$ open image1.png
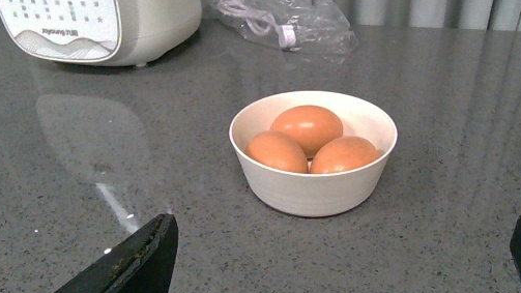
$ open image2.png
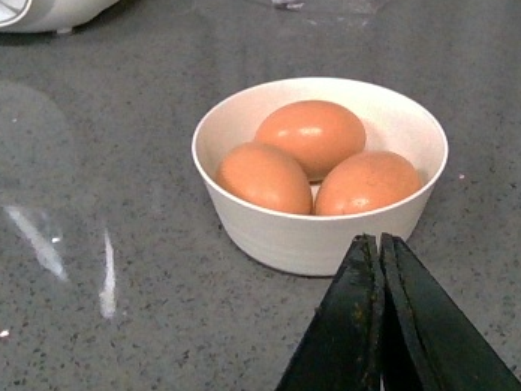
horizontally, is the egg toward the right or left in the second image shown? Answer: right
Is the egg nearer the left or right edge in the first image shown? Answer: right
